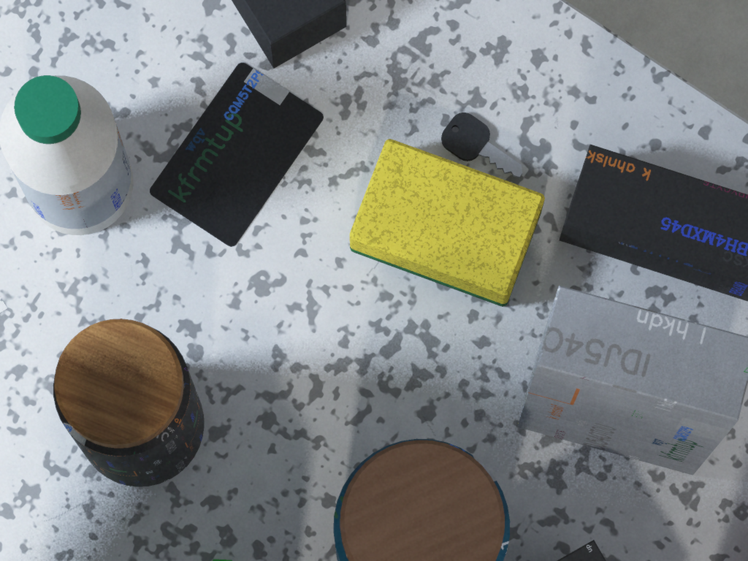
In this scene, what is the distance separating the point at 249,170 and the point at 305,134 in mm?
35

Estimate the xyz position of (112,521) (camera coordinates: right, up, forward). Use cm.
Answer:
(-13.2, -12.2, 138.8)

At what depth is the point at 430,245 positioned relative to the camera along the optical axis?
1.384 m

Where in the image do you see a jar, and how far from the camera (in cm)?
[128, 402], 126.4 cm

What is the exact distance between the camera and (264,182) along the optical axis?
56.04 inches

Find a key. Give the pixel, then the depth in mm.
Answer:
[475, 143], 1425 mm

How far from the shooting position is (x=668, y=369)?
1223mm

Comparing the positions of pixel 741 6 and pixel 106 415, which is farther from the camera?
pixel 741 6

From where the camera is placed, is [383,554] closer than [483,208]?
Yes

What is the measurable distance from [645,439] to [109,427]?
26.2cm

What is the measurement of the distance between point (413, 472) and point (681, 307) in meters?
0.224

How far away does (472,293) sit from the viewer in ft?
4.606

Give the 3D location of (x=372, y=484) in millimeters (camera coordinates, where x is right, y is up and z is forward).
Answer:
(-1, -93, 1251)

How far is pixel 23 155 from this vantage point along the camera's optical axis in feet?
4.289

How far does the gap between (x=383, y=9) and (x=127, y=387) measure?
0.288 metres

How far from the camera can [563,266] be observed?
1.415m

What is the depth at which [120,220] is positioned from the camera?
1420 mm

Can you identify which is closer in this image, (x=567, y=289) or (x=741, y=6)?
(x=567, y=289)

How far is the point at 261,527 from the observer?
138.7 cm
